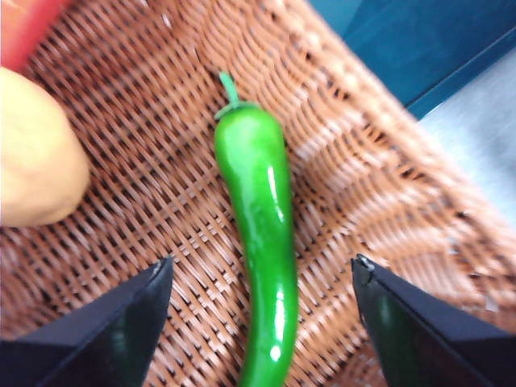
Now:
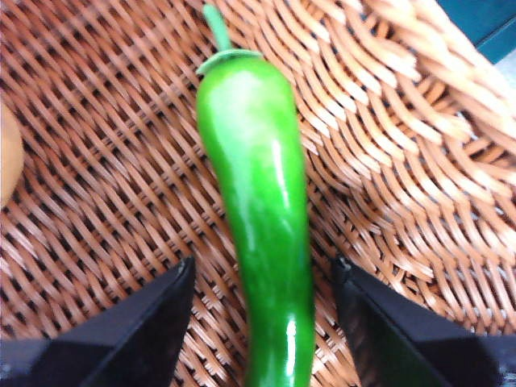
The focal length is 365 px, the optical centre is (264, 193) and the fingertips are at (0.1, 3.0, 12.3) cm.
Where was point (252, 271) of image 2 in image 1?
[253, 254]
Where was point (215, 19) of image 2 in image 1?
[228, 82]
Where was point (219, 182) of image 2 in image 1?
[229, 193]
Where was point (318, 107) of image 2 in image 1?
[300, 142]
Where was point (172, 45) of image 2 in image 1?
[196, 97]
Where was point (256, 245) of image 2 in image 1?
[256, 236]
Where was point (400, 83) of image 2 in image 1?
[353, 128]
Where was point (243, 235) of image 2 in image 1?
[246, 229]
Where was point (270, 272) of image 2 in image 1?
[266, 255]
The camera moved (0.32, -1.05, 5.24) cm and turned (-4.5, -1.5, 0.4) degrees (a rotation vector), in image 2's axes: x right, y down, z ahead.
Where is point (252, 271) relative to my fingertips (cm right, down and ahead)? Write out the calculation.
Match in image 1: (253, 254)
Lens distortion: small
Without the rotation = (253, 254) rotated by (4.5, 1.5, -0.4) degrees = (263, 225)
Disparity in y = 225 − 271 = -46 px
Pixels from centre = 225 − 193 = 32 px
Depth = (focal length × move down − pixels from centre × move ahead) / disparity = (365 × (-1.05) − 32 × 5.24) / (-46) = (-383.25 − 167.68) / (-46) = -550.93 / (-46) = 12.0 cm
Right of the camera = (x − centre x) × depth / focal length = (252 − 264) × 12.0 / 365 = -0.4 cm
Down from the camera = (y − centre y) × depth / focal length = (271 − 193) × 12.0 / 365 = 2.6 cm
From the fingertips = (right, down, depth) − fingertips = (-0.4, 2.6, 12.0) − (0.1, 3.0, 12.3) = (-0.5, -0.4, -0.3) cm
Between the fingers? yes
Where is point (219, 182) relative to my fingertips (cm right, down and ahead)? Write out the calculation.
Match in image 1: (229, 193)
Lens distortion: small
Without the rotation = (229, 193) rotated by (4.5, 1.5, -0.4) degrees = (238, 165)
Disparity in x = 238 − 219 = 19 px
Pixels from centre = 238 − 264 = -26 px
Depth = (focal length × move right − pixels from centre × move ahead) / disparity = (365 × 0.32 − (-26) × 5.24) / 19 = (116.8 − (-136.24)) / 19 = 253.04 / 19 = 13.3 cm
Right of the camera = (x − centre x) × depth / focal length = (219 − 264) × 13.3 / 365 = -1.6 cm
Down from the camera = (y − centre y) × depth / focal length = (182 − 193) × 13.3 / 365 = -0.4 cm
From the fingertips = (right, down, depth) − fingertips = (-1.6, -0.4, 13.3) − (0.1, 3.0, 12.3) = (-1.7, -3.4, 1.0) cm
Between the fingers? no
